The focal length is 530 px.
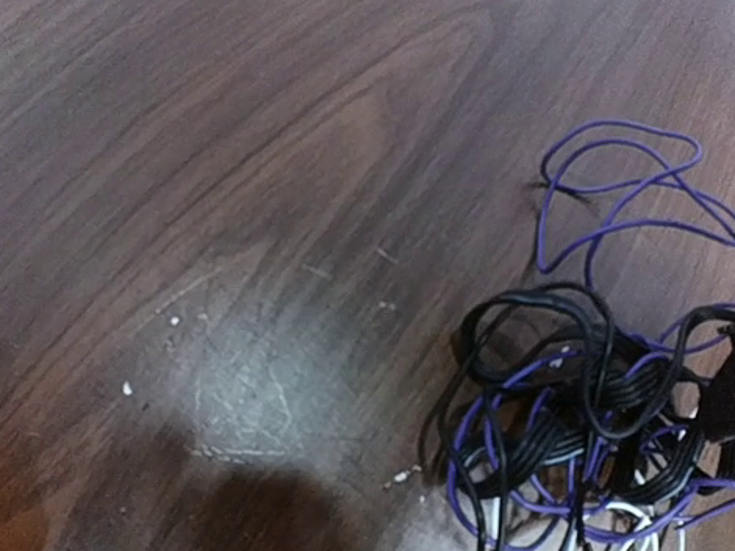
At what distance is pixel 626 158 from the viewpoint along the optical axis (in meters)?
0.19

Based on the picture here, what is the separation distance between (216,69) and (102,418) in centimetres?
11.4

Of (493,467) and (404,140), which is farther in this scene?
(404,140)

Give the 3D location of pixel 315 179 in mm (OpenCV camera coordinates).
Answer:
(-16, -29, 157)

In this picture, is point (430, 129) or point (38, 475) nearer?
point (38, 475)

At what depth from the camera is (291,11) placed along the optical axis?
18.0cm

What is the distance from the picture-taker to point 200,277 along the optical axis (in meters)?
0.14

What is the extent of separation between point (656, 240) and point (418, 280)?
0.323ft

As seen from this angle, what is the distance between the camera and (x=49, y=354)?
4.86 inches

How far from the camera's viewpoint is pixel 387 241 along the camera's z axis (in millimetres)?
154

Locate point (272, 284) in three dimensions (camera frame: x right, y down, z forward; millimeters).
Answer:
(-26, 2, 143)

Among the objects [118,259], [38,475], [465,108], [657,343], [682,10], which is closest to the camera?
[38,475]

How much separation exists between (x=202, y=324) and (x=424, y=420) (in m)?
0.07

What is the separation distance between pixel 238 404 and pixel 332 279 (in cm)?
4.3

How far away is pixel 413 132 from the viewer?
0.559ft

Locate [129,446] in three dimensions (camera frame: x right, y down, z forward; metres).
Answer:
(-0.061, 0.042, 0.120)

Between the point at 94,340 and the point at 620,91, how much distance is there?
0.722ft

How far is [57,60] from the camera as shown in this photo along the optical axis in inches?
6.07

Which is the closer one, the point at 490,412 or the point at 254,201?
the point at 490,412

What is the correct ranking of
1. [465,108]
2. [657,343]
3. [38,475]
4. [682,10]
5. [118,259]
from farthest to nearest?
[682,10] → [465,108] → [657,343] → [118,259] → [38,475]

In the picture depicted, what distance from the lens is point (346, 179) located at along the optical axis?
0.520 ft

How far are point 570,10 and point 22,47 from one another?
233 mm

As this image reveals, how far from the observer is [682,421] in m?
0.14
